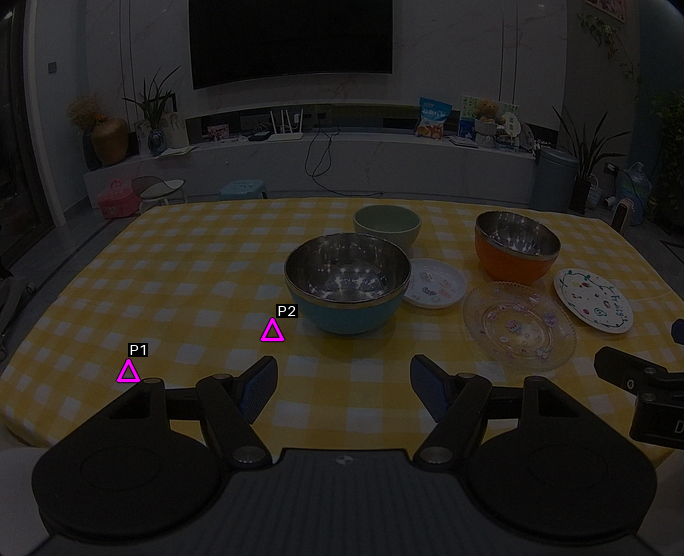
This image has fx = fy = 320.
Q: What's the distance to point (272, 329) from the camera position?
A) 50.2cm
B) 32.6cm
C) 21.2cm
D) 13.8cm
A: B
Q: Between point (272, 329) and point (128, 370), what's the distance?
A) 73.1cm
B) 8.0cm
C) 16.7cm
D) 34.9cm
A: C
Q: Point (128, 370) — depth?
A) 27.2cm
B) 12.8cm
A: A
